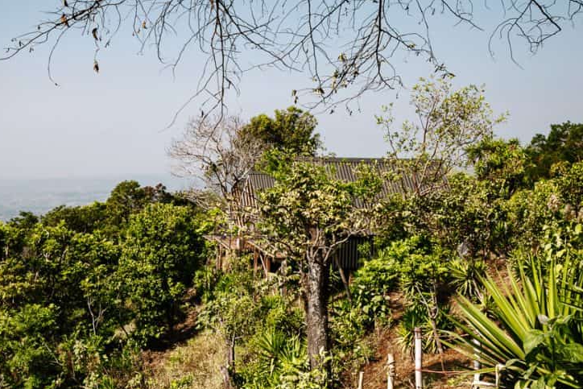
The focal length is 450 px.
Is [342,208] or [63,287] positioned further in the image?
[63,287]

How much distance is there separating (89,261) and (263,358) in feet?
34.9

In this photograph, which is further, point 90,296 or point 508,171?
point 508,171

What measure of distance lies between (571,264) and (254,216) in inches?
204

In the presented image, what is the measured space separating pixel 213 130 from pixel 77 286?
16.2 m

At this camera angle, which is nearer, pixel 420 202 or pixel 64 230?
pixel 420 202

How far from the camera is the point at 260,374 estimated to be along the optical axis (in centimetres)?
829

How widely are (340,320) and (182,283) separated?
9.56 m

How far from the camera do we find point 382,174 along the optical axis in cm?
1113

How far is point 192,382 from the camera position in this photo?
384 inches

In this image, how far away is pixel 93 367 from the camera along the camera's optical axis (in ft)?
44.6

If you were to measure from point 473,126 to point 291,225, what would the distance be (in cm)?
698

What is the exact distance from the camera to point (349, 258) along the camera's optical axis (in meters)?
17.5

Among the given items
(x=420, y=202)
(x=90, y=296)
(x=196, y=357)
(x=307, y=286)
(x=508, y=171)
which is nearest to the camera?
(x=307, y=286)

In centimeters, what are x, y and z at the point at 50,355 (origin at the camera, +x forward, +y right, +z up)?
(1274, -730, -489)

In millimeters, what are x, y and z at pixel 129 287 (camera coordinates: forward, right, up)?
(15755, -5944, -3427)

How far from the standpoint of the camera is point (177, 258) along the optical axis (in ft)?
55.7

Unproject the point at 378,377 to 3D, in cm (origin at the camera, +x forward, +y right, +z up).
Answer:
(796, 151, -323)

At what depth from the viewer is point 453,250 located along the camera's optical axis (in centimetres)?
975

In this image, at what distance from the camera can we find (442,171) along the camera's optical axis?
42.7 ft

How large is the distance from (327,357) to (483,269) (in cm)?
366

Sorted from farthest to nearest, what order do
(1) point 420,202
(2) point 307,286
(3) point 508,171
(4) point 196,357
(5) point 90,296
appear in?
(3) point 508,171, (5) point 90,296, (4) point 196,357, (1) point 420,202, (2) point 307,286

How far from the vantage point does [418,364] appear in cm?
581
